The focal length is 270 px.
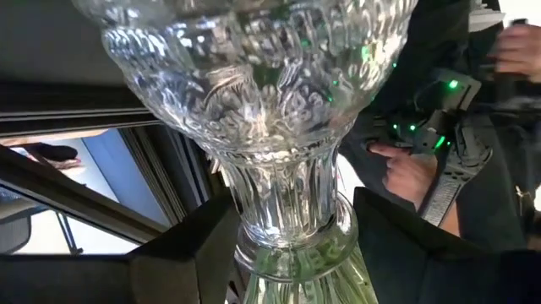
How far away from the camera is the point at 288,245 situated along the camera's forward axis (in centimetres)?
9.3

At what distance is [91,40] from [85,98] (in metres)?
0.090

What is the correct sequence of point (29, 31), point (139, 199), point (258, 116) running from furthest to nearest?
point (139, 199)
point (29, 31)
point (258, 116)

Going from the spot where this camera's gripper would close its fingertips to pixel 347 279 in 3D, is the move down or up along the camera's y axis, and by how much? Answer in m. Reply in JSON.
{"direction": "down", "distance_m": 0.023}

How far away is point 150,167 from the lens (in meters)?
2.775

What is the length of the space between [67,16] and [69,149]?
2.315 meters

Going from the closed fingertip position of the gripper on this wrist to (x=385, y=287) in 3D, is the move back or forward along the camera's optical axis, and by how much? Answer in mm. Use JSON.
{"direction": "back", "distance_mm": 30}

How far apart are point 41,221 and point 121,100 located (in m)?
2.604

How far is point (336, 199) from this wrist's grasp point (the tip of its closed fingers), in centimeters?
2.0

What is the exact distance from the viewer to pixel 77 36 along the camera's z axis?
14.9 centimetres

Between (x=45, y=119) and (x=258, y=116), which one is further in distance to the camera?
(x=45, y=119)

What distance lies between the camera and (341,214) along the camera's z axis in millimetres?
96

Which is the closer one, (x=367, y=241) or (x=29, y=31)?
(x=367, y=241)

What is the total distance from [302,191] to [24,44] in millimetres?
165

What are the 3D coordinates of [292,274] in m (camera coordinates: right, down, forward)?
(0.007, 0.041, 0.094)

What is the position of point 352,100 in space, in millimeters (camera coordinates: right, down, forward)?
(19, -13, 66)

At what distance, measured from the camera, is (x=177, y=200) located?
9.508 feet

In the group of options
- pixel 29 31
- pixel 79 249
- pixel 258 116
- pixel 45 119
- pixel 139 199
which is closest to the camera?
pixel 258 116

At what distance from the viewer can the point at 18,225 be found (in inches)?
77.28

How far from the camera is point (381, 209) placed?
84mm

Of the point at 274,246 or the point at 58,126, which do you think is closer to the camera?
the point at 274,246

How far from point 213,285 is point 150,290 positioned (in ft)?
0.115

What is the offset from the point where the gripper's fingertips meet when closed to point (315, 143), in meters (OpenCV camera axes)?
(0.001, -0.022, -0.037)

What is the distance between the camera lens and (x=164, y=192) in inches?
111.28

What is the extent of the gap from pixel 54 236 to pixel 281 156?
9.466ft

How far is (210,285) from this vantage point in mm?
72

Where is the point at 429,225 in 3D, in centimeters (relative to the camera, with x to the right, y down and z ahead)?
(4.3, 1.9, 7.3)
